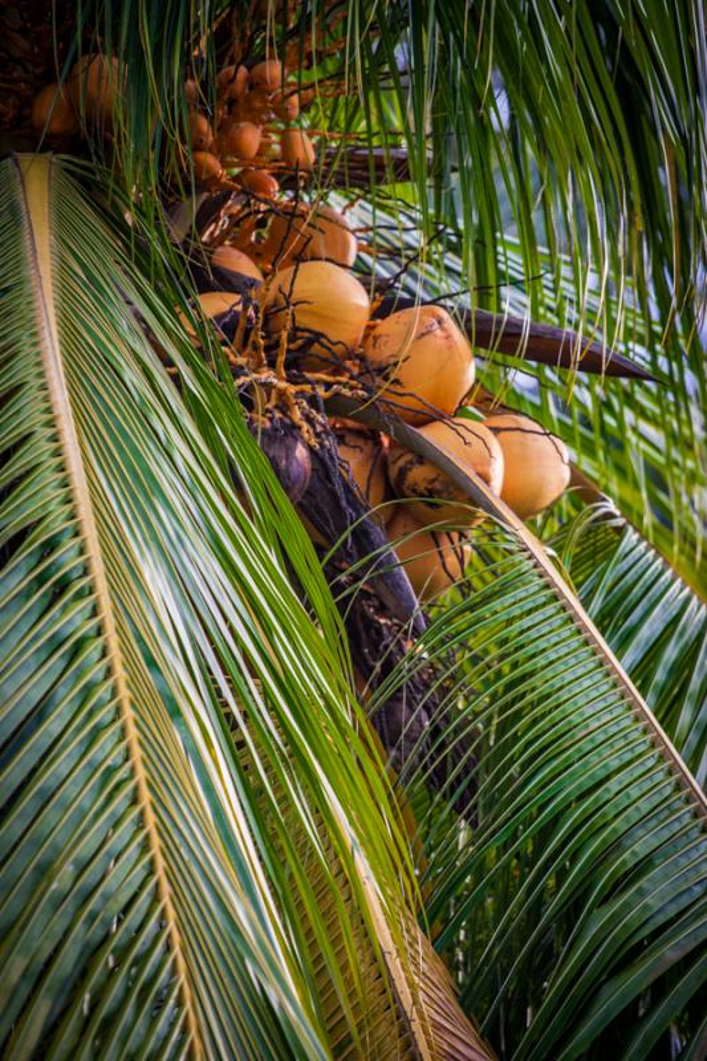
Prompt: Camera-to-coconut near <419, 362> range?
Options: 2.65 metres | 25.61 metres | 5.64 metres | 12.02 metres
Response: 2.65 metres

Prompt: Does the camera see point <51, 434> from a shorter distance than the coconut bunch near <393, 379>?
Options: No | Yes
Response: Yes

Prompt: Farther one, point <235, 582> or point <691, 649>?
Options: point <691, 649> | point <235, 582>
Response: point <691, 649>

Prompt: If you stretched a string from the coconut near <419, 362> straight to the coconut bunch near <393, 379>, how long would it be?
Options: 0.07 metres | 0.10 metres | 0.23 metres | 0.15 metres
Response: 0.07 metres

Prompt: Tell me the distance between the camera and point <191, 594>.
Options: 2.00 metres | 3.62 metres
Response: 2.00 metres

Prompt: What's the straight distance from point <235, 582> over to point <691, 649>?
Options: 1.35 metres | 0.64 metres
Response: 1.35 metres

